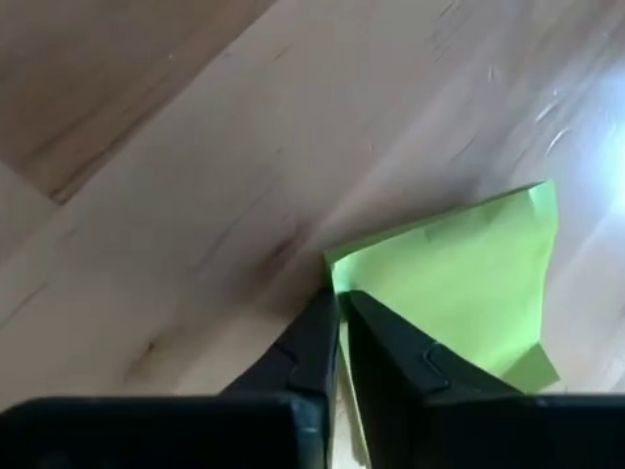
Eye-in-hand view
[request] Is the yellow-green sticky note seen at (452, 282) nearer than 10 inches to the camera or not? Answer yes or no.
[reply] yes
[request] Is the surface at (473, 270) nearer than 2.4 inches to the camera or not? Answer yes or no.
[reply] no
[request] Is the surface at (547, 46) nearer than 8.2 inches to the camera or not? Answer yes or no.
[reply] yes
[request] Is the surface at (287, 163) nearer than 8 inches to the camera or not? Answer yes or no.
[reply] yes
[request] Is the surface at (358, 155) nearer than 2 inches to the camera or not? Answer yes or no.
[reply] no
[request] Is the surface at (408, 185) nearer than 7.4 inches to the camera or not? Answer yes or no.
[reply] yes
